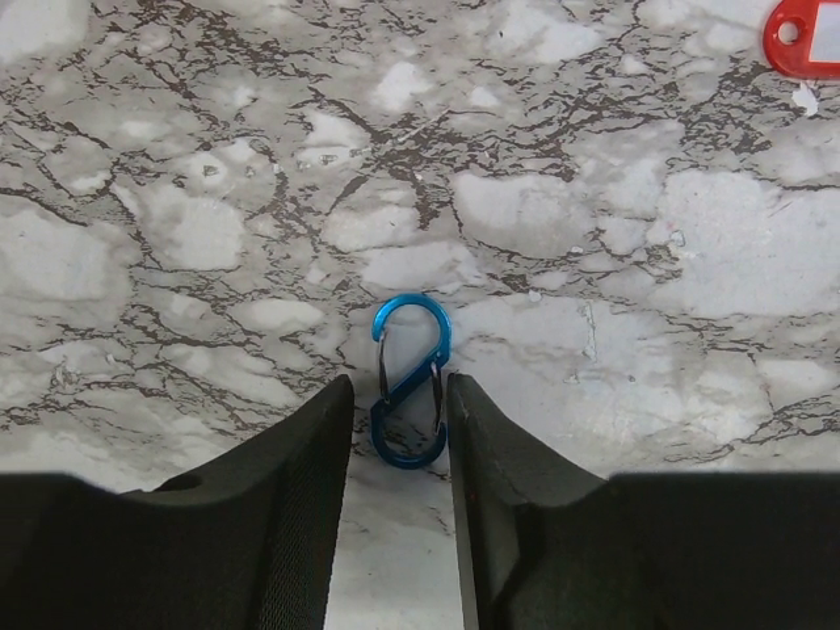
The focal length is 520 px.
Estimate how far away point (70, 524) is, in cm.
3.7
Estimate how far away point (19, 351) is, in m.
0.153
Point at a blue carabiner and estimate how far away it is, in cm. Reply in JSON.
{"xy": [429, 368], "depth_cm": 15.1}
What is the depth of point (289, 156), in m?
0.144
